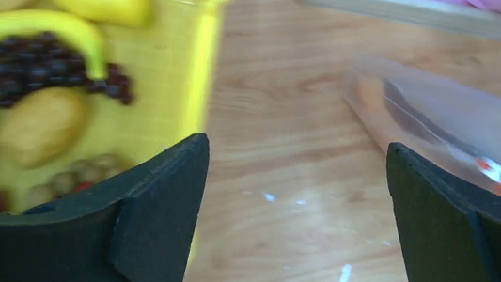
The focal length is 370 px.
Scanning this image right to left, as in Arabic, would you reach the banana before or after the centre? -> after
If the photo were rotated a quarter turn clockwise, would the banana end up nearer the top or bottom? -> top
